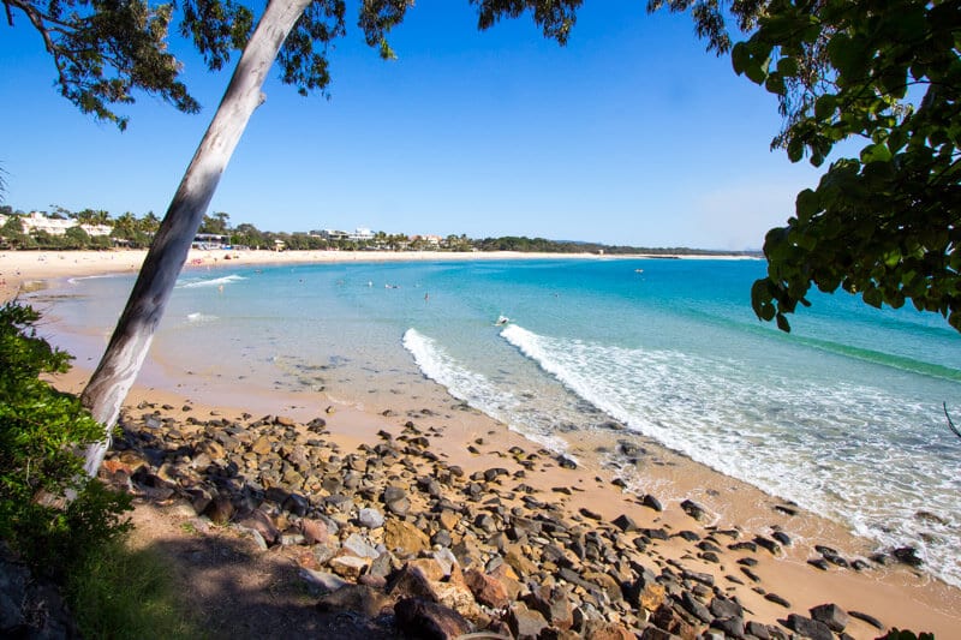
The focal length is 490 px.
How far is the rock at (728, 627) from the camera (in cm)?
463.3
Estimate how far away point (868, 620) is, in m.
5.111
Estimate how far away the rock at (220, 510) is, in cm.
455.1
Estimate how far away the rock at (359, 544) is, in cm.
477.3
